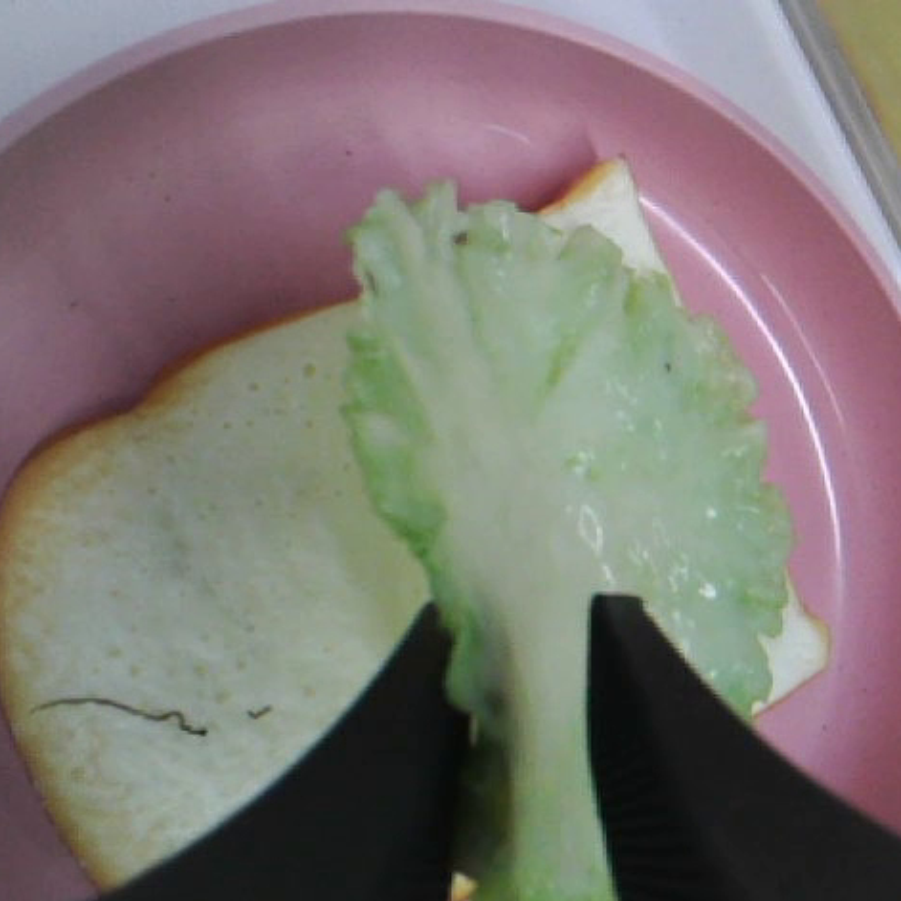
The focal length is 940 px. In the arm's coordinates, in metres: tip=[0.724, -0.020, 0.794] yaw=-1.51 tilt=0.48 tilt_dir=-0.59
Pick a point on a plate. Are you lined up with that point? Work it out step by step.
Plate: pixel (161, 209)
Going straight down, the gripper lands at: (525, 664)
Gap right in the image ≈ -0.047 m
Gap up in the image ≈ 0.066 m
Image right, in the arm's axes = (cos(yaw), sin(yaw)) = (cos(-1.51), sin(-1.51)) = (0.061, -0.998)
Image up, in the arm's axes = (-sin(yaw), cos(yaw)) = (0.998, 0.061)
Move = gap right × image right + gap up × image up = -0.047 × (0.061, -0.998) + 0.066 × (0.998, 0.061) = (0.063, 0.051) m
Target = tip + move = (0.724, -0.020) + (0.063, 0.051) = (0.787, 0.031) m
Distance to move = √(0.063² + 0.051²) = 0.081 m
Lined up (within 0.02 m)? 0.081 ≥ 0.02, so no
